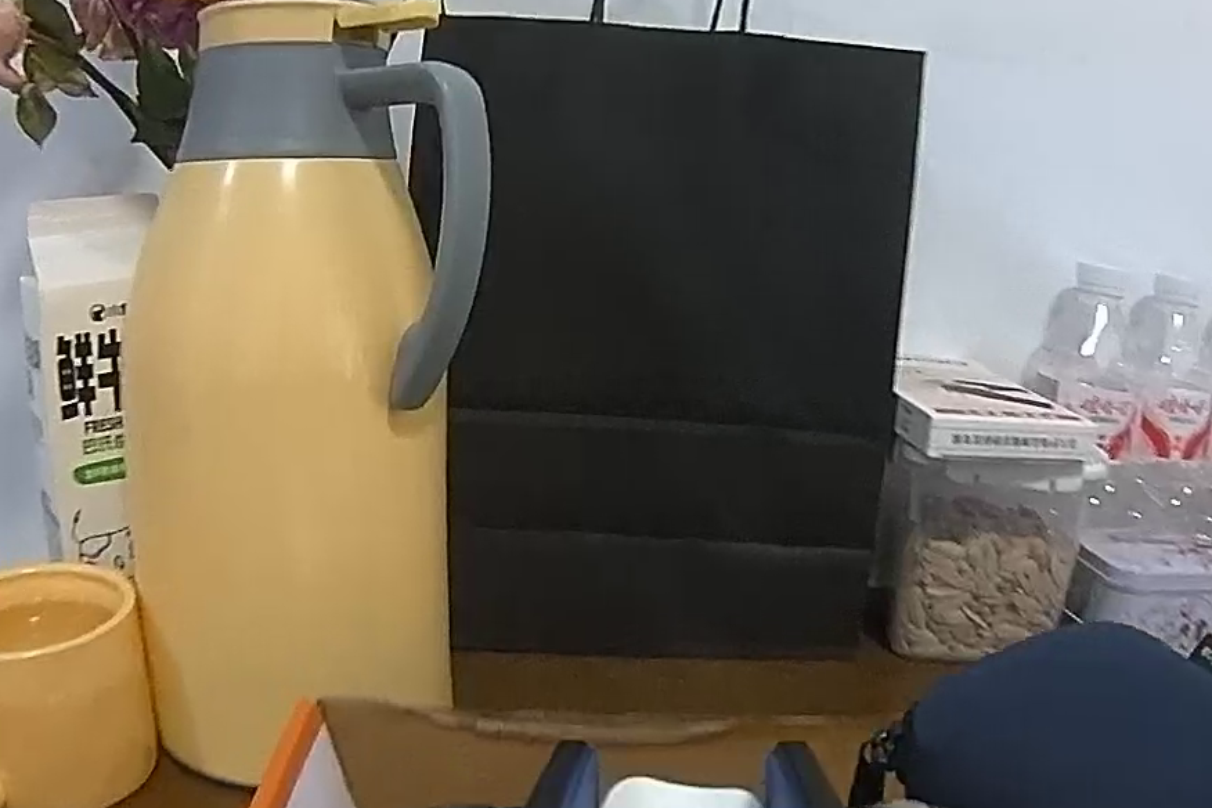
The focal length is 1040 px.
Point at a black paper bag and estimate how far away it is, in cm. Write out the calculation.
Pixel: (674, 365)
Opposite edges: (650, 653), (675, 31)
Size in pixels = √((675 − 650)² + (653 − 31)²) = 623 px
Physical size ≈ 32.4 cm
Depth = focal length × physical size / size in pixels = 1040 × 32.4 / 623 = 54.1 cm
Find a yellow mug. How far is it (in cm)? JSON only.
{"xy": [36, 715], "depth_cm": 33.3}
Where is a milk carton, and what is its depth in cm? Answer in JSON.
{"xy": [82, 241], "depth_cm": 41.7}
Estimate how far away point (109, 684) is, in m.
0.358
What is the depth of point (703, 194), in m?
0.495
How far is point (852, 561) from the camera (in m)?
0.547
